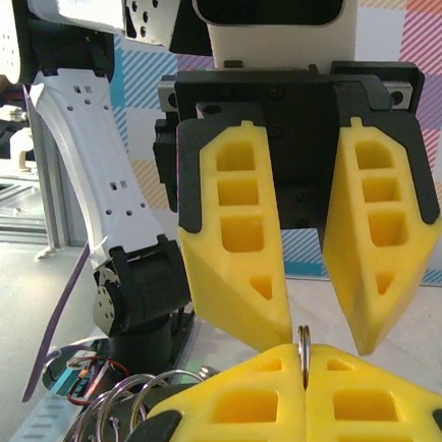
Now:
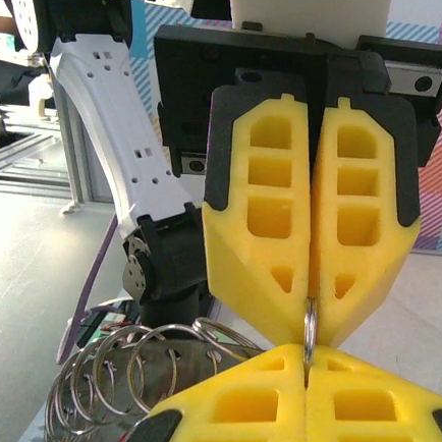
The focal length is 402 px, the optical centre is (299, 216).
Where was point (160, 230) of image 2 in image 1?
[131, 261]
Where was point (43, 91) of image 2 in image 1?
[24, 143]
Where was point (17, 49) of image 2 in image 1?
[1, 105]
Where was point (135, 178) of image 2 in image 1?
[110, 210]
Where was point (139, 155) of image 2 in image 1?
[114, 187]
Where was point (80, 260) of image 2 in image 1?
[53, 302]
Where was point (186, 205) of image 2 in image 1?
[159, 237]
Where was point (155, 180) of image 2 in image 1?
[129, 212]
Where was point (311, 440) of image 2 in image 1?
on the gripper
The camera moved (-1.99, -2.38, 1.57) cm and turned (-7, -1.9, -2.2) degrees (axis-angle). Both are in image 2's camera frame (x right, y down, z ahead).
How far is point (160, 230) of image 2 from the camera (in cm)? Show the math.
Same point in image 1: (131, 261)
Lens distortion: small
With the camera's turn undone = (131, 261) rotated by (7, 1.9, 2.2) degrees = (147, 205)
Shift in y = 205 - 230 = -25 px
Pixels from centre = 205 - 216 = -11 px
Depth = (focal length × move down - pixels from centre × move ahead) / shift = (402 × (-2.38) - (-11) × 1.57) / (-25) = (-956.76 - (-17.27)) / (-25) = -939.49 / (-25) = 37.6 cm
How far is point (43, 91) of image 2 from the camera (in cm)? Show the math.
Same point in image 1: (24, 143)
Lens distortion: small
With the camera's turn undone = (24, 143) rotated by (7, 1.9, 2.2) degrees = (39, 83)
Shift in y = 83 - 91 = -8 px, too small to triangulate
Depth by eye ≈ 102.0 cm
